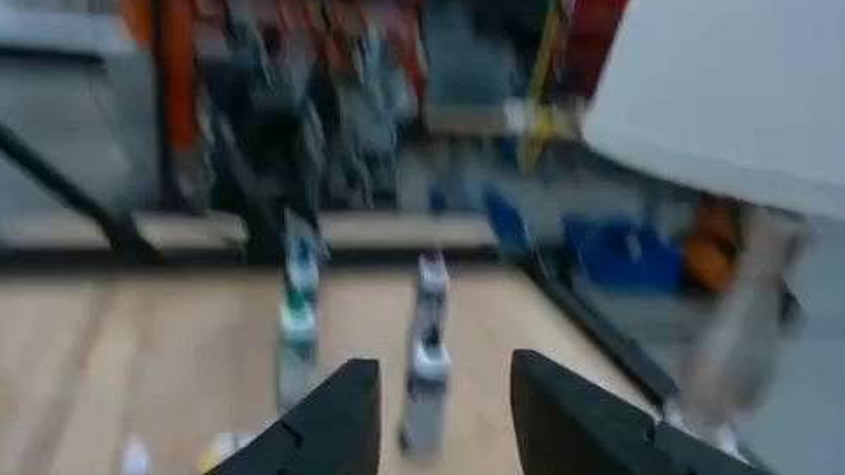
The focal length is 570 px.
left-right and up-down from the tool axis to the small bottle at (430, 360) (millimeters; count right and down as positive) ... (19, 155)
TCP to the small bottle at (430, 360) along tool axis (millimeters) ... 284
